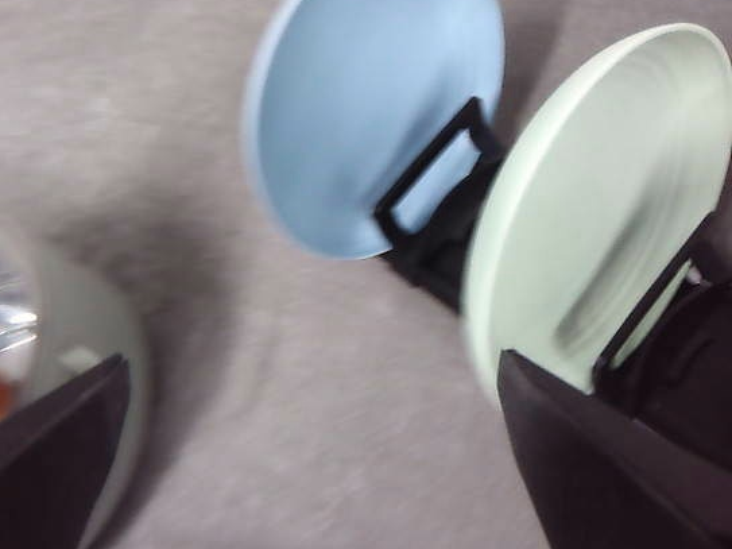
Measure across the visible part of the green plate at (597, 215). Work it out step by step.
True size ≈ 18.5 cm
Edges: (480, 376), (710, 32)
Size in pixels = √((710 - 480)² + (376 - 32)²) = 414 px
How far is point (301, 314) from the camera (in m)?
0.449
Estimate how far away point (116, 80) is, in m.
0.633
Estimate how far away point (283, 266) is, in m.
0.473
